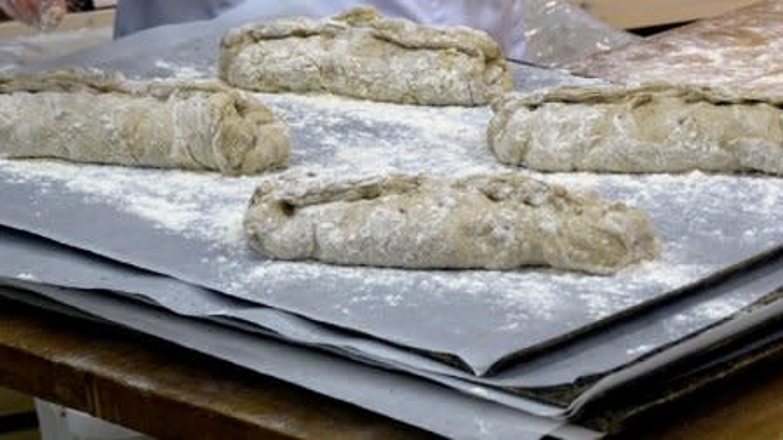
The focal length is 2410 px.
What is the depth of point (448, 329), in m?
1.51
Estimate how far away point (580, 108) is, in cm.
184.8
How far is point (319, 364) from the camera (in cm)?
151.6
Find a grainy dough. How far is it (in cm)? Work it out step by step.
Pixel: (444, 225)
Opposite edges: (246, 218), (653, 232)
Apparent span = sqrt((653 - 246)^2 + (232 - 218)^2) = 407 px
True span: about 28.0 cm
Depth = focal length * true span / apparent span = 2410 * 28.0 / 407 = 165.8 cm
